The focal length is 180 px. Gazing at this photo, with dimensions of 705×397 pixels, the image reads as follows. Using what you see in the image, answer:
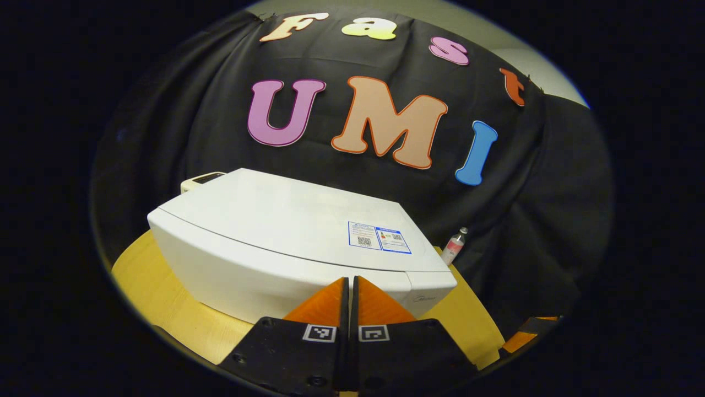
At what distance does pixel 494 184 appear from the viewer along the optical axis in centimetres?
51.2

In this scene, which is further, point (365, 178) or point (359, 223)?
point (365, 178)

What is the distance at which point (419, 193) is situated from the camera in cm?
60.0

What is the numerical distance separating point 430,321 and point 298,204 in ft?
0.782

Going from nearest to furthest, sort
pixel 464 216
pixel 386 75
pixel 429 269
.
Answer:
1. pixel 429 269
2. pixel 386 75
3. pixel 464 216

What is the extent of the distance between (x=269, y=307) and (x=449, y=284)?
0.214 metres

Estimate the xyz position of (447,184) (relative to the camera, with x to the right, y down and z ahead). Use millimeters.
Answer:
(347, -69, 572)

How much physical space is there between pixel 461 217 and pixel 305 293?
26.25 inches

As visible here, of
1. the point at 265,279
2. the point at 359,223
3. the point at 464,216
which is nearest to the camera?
the point at 265,279

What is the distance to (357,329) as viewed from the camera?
0.067 meters

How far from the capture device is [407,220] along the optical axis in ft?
1.006

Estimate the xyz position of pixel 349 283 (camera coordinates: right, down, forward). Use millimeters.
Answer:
(-2, 82, 139)

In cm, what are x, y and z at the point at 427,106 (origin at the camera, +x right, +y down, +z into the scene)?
(24.9, -35.9, 46.7)

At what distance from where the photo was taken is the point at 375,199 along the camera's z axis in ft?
1.209

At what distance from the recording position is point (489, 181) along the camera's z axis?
518mm

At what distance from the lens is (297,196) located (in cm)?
28.7

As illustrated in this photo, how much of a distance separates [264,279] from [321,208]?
0.156 metres

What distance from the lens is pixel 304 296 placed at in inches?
5.59

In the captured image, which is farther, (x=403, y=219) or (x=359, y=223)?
(x=403, y=219)

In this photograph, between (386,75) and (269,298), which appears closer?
(269,298)

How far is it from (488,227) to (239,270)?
86.4cm

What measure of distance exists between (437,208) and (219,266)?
0.671 metres

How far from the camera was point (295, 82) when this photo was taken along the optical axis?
458mm
